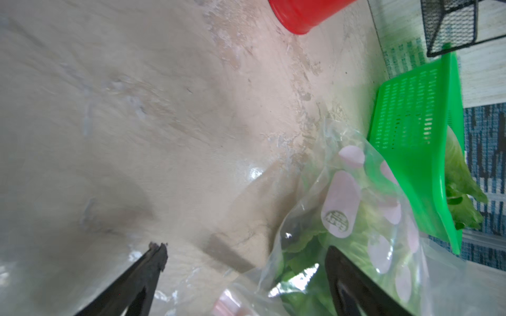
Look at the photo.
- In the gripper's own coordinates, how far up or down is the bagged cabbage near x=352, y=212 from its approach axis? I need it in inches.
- down by 1.2 in
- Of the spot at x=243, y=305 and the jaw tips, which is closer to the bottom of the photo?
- the spot at x=243, y=305
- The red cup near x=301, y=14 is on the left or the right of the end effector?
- right
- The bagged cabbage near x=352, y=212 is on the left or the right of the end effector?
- right
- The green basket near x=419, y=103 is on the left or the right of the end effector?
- right
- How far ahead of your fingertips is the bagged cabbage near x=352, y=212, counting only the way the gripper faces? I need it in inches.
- about 2.3 in
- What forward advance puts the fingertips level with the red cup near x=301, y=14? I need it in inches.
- about 5.9 in
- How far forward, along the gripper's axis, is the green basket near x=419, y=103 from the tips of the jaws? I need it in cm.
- about 20.4 cm
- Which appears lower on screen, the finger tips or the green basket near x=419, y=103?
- the finger tips
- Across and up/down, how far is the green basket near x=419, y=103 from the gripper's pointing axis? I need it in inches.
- right by 10.3 in and up by 1.2 in
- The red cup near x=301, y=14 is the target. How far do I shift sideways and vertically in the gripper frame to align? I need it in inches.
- right by 2.2 in and up by 4.9 in
